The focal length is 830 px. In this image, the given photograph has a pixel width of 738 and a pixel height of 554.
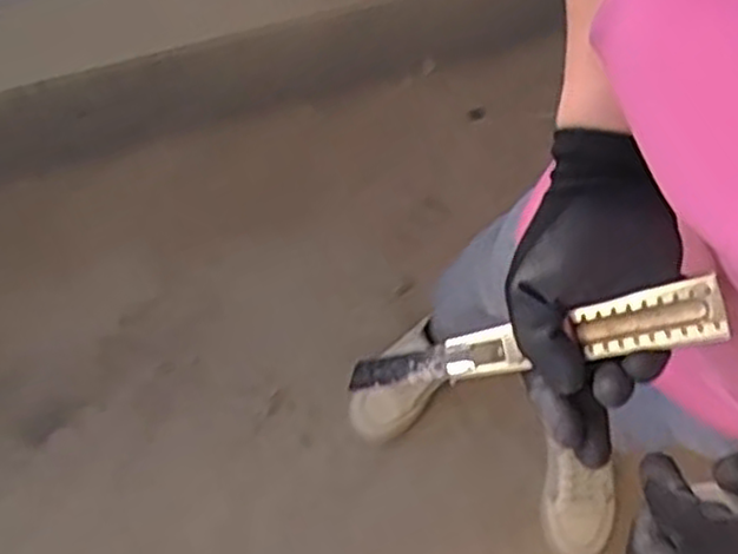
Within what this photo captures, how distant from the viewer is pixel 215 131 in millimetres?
1277

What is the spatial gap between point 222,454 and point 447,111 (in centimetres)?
65.7

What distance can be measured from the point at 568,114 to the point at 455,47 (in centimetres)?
102.6

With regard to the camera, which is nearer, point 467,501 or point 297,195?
point 467,501

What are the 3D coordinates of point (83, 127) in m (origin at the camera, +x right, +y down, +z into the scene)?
(-0.411, -0.215, 1.200)

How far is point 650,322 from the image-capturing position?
408mm

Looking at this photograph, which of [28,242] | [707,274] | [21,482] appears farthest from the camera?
[28,242]

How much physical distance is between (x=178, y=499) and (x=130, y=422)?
13.4 cm

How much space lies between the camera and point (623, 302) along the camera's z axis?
1.360 feet

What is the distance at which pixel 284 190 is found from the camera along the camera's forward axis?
1.299 meters

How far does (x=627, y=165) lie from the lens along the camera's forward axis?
1.237ft

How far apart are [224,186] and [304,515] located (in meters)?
0.500

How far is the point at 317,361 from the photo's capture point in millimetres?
1239

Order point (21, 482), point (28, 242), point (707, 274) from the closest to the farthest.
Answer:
point (707, 274)
point (21, 482)
point (28, 242)

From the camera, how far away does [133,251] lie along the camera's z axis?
124.1cm

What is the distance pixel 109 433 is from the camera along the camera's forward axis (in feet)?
3.911

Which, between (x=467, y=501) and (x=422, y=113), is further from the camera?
(x=422, y=113)

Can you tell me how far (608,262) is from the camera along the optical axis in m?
0.393

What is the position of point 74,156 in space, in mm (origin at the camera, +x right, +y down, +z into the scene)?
(-440, -181, 1247)

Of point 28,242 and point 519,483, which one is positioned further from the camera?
point 28,242

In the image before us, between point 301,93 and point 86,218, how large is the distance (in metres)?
0.383

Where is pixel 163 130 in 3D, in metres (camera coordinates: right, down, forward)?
(-0.309, -0.221, 1.252)

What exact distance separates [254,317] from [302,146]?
0.282 m
